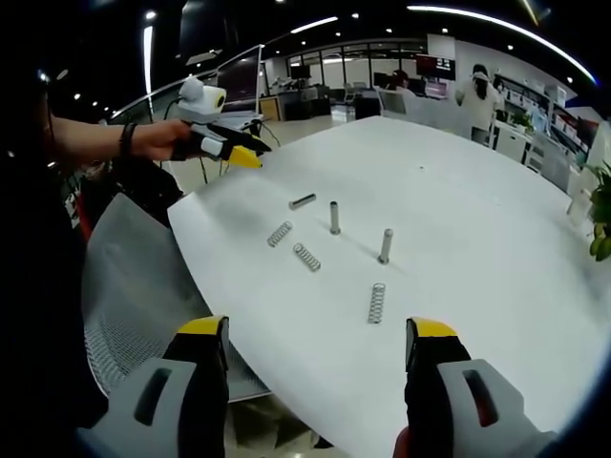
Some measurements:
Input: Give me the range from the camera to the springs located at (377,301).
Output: Its depth is about 0.234 meters.
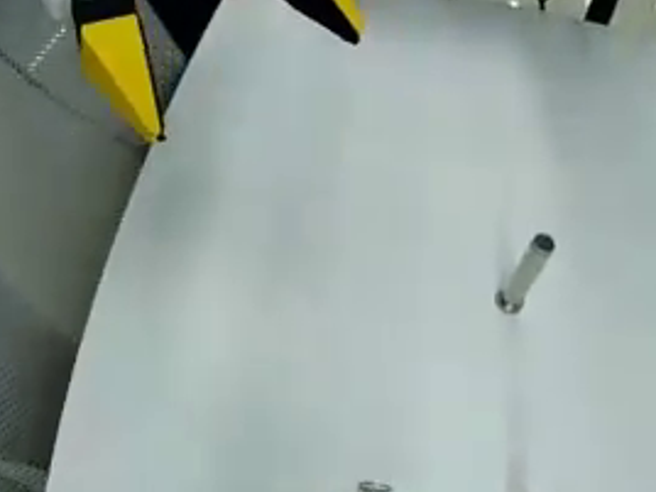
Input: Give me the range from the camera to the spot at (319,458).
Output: Its depth is about 0.227 meters.
